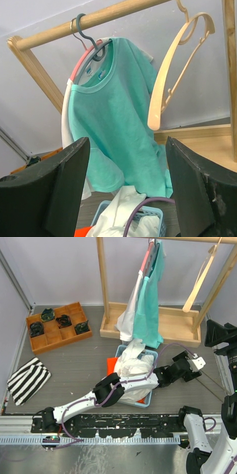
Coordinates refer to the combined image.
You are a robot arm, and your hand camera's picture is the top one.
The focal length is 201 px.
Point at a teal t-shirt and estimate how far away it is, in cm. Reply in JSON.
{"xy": [118, 129], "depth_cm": 55.2}
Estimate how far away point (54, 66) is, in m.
0.792
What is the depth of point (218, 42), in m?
0.681
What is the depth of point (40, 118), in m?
0.969
